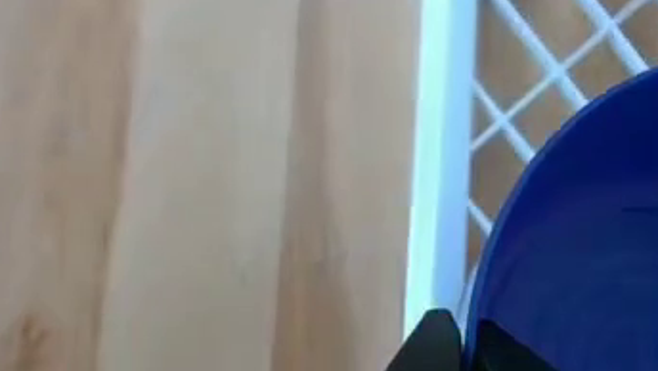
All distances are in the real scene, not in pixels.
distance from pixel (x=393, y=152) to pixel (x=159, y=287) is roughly 3 inches
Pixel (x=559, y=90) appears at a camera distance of 7 inches.
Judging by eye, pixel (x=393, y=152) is 7 inches from the camera.
